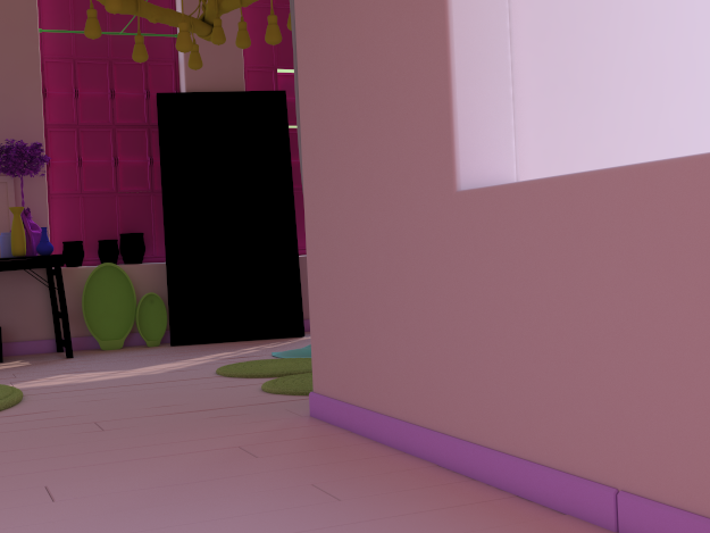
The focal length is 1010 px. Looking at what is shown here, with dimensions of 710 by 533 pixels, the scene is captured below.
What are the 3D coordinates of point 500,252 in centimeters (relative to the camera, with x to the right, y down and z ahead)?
(44, -4, 303)

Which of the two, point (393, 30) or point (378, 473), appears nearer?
point (378, 473)

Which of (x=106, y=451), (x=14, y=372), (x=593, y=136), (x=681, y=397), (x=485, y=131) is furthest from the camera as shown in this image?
(x=14, y=372)

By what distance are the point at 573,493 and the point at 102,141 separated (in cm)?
695

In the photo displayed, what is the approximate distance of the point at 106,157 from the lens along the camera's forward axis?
29.1 ft

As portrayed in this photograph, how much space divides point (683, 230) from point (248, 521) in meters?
1.43

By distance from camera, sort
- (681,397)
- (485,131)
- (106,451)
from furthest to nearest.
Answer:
(106,451) > (485,131) > (681,397)

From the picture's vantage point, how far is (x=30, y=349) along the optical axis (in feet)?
27.5

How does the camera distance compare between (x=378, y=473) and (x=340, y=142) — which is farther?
(x=340, y=142)

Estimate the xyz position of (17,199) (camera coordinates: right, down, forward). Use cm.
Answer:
(-280, -56, 836)

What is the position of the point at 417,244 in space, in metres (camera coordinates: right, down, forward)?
(0.22, -0.08, 3.54)

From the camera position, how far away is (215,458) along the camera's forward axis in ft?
12.3

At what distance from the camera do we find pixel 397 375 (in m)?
3.75

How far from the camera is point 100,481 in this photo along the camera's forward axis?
136 inches

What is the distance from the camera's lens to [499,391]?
308 centimetres

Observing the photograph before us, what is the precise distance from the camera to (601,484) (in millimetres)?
2626

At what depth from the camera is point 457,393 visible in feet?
10.9

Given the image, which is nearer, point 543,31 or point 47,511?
point 47,511

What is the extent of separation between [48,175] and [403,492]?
640 cm

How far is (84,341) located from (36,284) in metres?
0.62

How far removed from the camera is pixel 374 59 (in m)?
3.79

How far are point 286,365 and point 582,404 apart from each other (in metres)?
3.86

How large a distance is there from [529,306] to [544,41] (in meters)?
1.08
